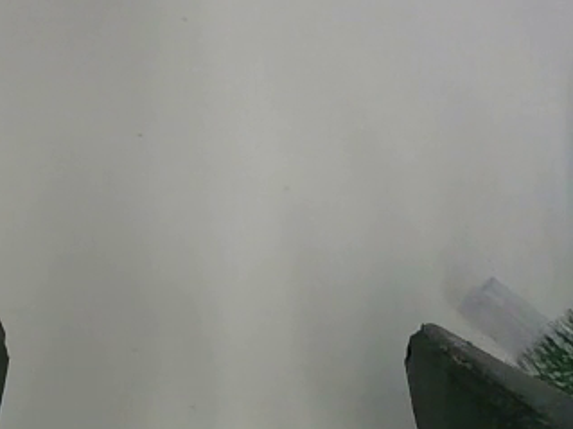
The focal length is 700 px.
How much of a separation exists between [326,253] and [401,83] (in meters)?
0.18

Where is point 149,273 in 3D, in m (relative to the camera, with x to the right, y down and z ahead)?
(-0.094, 0.041, 0.474)

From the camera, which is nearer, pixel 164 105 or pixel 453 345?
pixel 453 345

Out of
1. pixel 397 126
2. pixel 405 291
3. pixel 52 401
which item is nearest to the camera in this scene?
pixel 52 401

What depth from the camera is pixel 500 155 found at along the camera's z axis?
1.935 feet

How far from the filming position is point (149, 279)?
0.47 meters

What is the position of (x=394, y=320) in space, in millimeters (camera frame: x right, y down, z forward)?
(74, 74, 500)

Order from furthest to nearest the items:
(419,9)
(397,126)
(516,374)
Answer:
(419,9)
(397,126)
(516,374)

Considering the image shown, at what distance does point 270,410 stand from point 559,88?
38.5cm

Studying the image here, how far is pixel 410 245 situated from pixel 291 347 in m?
0.12

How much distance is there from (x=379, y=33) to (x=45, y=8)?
282mm

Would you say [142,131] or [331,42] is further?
[331,42]

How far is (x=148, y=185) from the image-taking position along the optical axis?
1.660 feet

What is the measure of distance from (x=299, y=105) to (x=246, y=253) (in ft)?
0.46

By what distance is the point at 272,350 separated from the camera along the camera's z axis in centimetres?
46.9

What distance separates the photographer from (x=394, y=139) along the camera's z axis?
22.58 inches

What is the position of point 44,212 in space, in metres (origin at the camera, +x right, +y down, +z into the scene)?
(-0.170, -0.002, 0.478)

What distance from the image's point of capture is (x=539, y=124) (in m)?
0.61

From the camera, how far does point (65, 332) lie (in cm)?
44.2

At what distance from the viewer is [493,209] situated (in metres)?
0.56

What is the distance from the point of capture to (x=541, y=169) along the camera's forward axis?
0.59m

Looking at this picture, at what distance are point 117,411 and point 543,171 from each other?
1.260 feet
